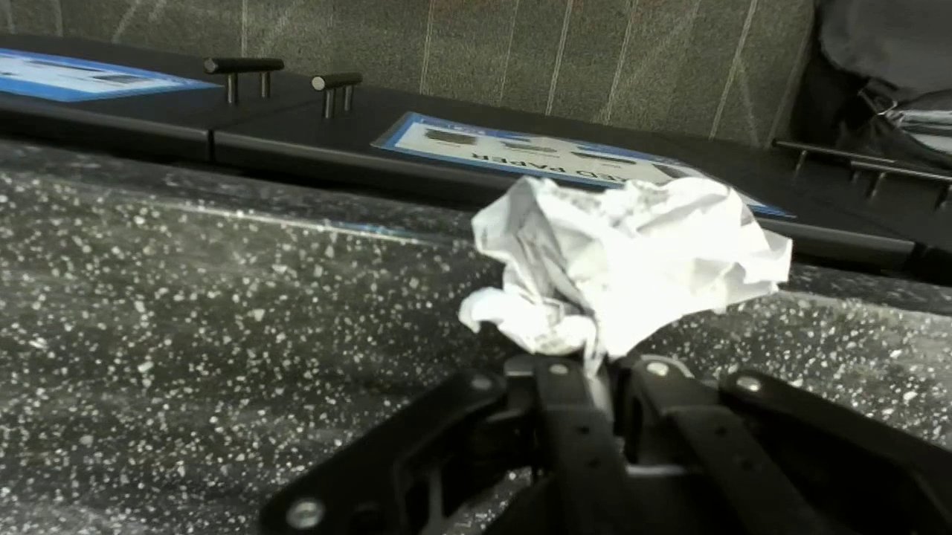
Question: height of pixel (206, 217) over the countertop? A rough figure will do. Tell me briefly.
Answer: Its height is 0 in.

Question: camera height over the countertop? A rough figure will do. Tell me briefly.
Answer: The camera is at 6 in.

